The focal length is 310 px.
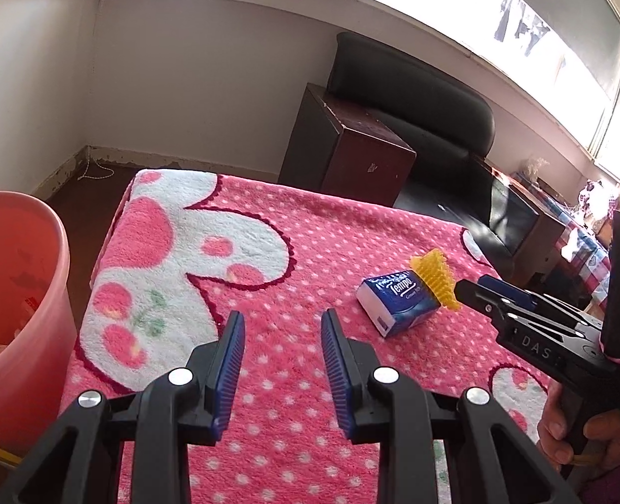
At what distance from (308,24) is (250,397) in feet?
4.170

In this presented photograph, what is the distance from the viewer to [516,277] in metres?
0.953

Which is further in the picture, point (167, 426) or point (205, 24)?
point (205, 24)

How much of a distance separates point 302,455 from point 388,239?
0.304 metres

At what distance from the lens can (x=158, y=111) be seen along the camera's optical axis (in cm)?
112.2

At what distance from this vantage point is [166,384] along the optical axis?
7.1cm

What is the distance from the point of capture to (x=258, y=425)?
170 millimetres

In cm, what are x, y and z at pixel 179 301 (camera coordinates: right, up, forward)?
(-10.1, -3.9, 22.3)

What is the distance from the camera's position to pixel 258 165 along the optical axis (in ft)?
4.564

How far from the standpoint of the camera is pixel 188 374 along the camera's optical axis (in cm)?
7.6

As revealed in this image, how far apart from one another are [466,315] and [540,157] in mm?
1923

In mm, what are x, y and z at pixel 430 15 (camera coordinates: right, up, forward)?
(579, 1067, 1024)

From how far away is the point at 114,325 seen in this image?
17.6cm

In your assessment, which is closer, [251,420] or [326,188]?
[251,420]

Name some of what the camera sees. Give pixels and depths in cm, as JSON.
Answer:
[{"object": "blanket", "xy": [288, 253], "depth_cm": 31.6}, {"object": "pack", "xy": [398, 310], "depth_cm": 26.1}]

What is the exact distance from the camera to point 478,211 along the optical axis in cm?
109.2

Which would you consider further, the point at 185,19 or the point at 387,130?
the point at 185,19

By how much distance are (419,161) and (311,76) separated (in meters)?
0.563
